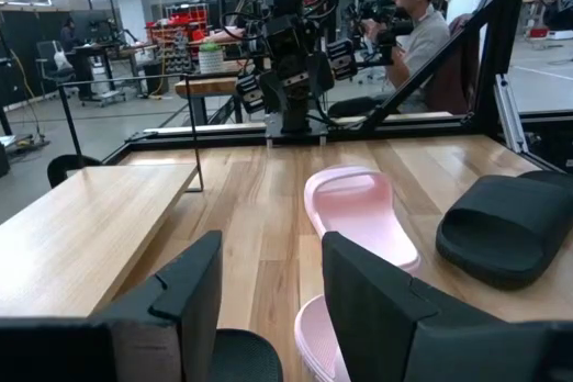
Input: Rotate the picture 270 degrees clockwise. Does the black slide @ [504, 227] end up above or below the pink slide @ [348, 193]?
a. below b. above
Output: b. above
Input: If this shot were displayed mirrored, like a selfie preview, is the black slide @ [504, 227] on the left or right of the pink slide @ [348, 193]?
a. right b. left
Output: b. left
